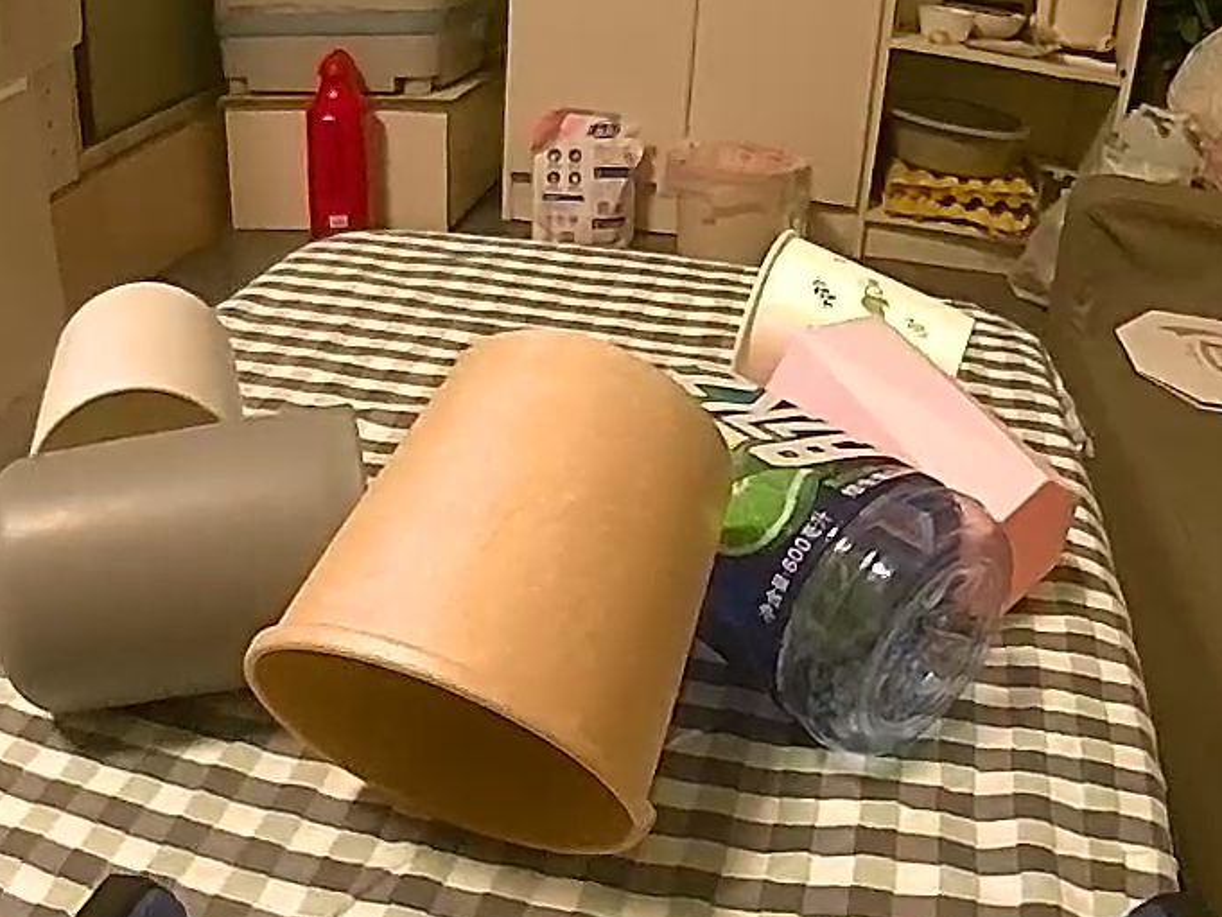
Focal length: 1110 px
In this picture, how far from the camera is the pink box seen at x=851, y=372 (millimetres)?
Roughly 343 millimetres from the viewpoint.
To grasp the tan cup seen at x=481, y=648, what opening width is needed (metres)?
0.074 metres wide.
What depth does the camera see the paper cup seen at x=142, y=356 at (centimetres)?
Estimated at 30.2 centimetres.
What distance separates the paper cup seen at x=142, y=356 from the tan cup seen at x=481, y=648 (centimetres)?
Best guess: 18.4 centimetres.
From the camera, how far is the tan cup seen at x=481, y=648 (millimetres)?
It's 189 millimetres away.
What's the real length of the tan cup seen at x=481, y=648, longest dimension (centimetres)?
Around 11.4 centimetres long.
